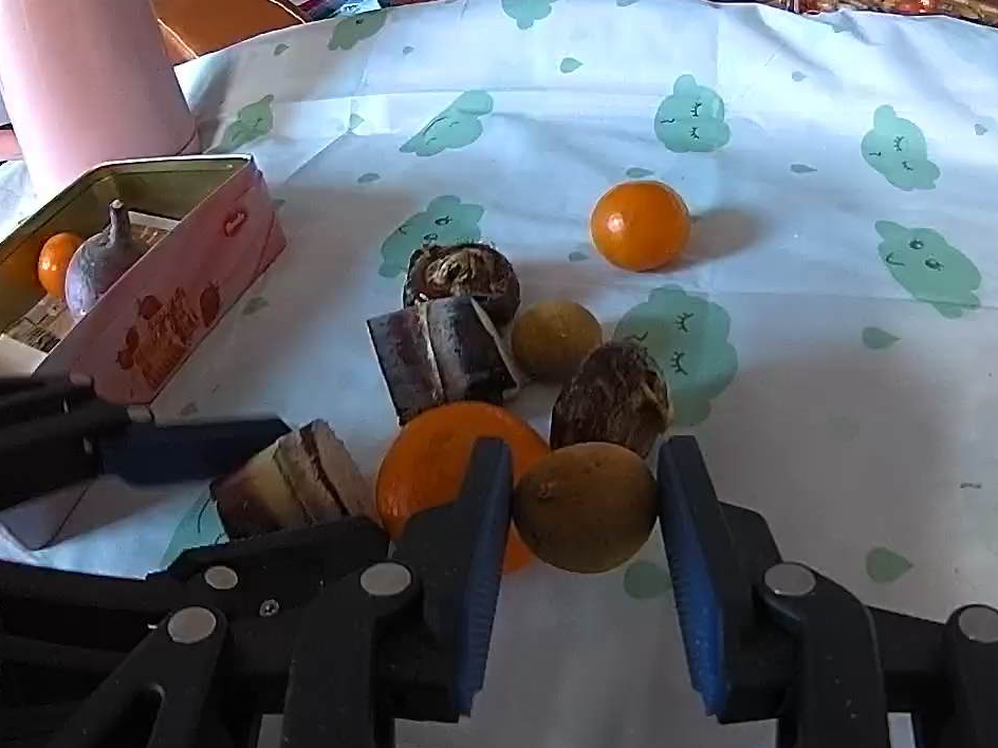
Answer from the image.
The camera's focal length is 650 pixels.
To get to the pink kettle in this view, which way must the bright orange seen at (x=639, y=225) slide, left or right?

left

In the wrist camera image, does the dark wrinkled fruit seen at (x=468, y=268) need to be moved right or left to be at the pink kettle?

left

in the photo, does the bright orange seen at (x=639, y=225) have to go down or up to get to the pink kettle?

up

